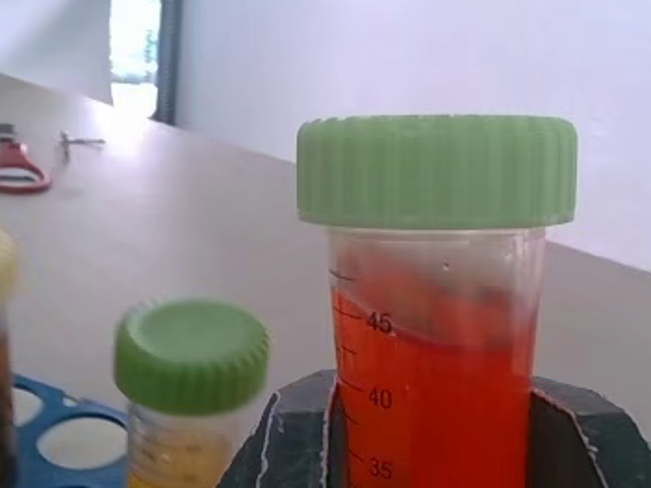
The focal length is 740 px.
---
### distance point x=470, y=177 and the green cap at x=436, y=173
3mm.

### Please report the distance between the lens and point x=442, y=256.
79mm.

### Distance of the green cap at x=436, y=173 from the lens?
76mm.

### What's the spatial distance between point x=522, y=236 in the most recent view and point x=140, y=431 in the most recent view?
114mm.

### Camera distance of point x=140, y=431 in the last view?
164mm.

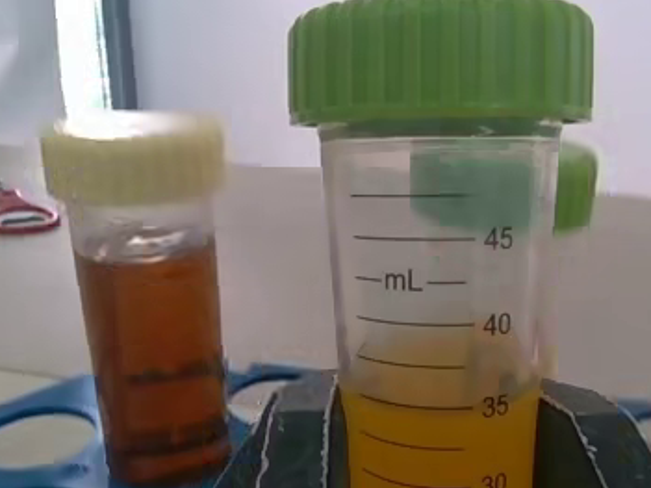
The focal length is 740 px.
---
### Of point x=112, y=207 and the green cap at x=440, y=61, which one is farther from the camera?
Point x=112, y=207.

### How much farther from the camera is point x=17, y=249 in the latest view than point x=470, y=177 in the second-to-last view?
378mm.

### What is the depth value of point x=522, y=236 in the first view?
80mm.

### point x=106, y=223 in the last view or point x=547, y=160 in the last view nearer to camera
Point x=547, y=160 in the last view.

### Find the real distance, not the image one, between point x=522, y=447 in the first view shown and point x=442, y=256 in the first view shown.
28mm.

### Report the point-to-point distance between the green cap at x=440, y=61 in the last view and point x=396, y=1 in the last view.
7mm.

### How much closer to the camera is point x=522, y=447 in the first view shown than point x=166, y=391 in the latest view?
68mm.

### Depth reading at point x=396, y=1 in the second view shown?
71mm.

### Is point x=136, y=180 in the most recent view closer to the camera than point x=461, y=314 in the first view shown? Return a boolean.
False

